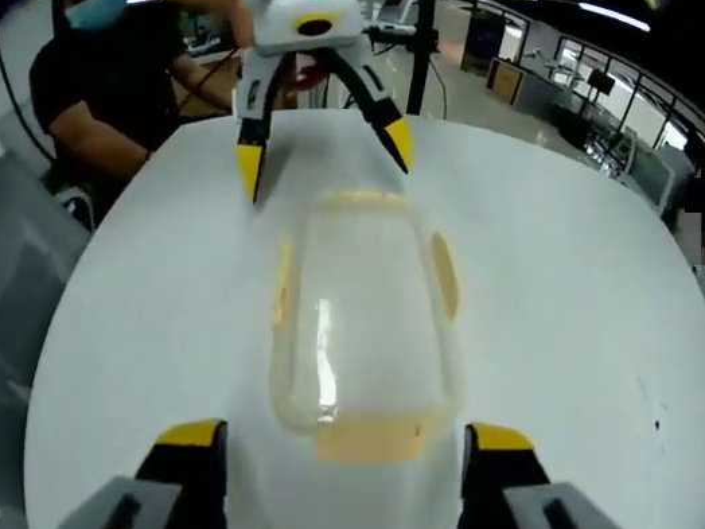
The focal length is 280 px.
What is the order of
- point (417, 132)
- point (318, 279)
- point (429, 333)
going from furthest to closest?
point (417, 132) → point (318, 279) → point (429, 333)

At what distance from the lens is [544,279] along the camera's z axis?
21.1 cm

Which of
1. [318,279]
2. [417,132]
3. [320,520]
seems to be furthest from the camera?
[417,132]

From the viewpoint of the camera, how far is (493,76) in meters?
3.392

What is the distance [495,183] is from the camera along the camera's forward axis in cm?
30.0

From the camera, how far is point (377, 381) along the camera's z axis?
0.491 ft

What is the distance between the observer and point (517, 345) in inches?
6.66

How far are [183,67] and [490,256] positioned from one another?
0.974 meters

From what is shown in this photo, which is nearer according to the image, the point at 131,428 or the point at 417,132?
the point at 131,428

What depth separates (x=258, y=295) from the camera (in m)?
0.181

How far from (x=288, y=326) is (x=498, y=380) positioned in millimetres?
139

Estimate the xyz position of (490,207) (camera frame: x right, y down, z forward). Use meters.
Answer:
(0.143, -0.061, 0.266)

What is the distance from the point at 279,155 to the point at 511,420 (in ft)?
1.082

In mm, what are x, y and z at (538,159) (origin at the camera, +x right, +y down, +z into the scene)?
(322, -188, 388)

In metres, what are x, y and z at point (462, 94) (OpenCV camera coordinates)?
(1.467, -2.286, 3.081)

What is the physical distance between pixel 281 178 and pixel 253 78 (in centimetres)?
11.0

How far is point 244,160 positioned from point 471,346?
21.5 cm

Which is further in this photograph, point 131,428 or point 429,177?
point 429,177

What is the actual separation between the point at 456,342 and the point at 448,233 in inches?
3.97

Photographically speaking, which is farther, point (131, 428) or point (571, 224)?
point (571, 224)

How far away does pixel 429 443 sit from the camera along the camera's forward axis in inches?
5.03

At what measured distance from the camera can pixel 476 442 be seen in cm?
8.0

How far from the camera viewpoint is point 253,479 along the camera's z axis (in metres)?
0.108
